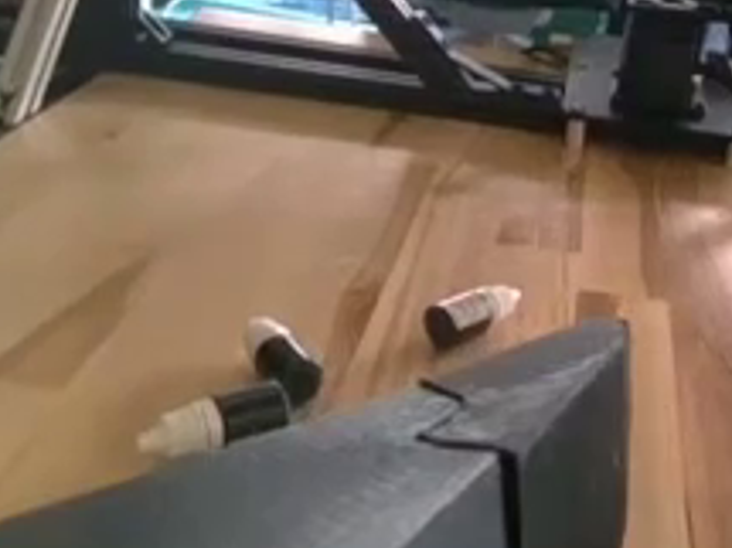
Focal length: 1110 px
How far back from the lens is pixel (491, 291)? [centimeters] 49.2 centimeters
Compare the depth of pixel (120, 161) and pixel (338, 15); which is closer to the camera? Pixel (120, 161)
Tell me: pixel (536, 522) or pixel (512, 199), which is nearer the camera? Pixel (536, 522)
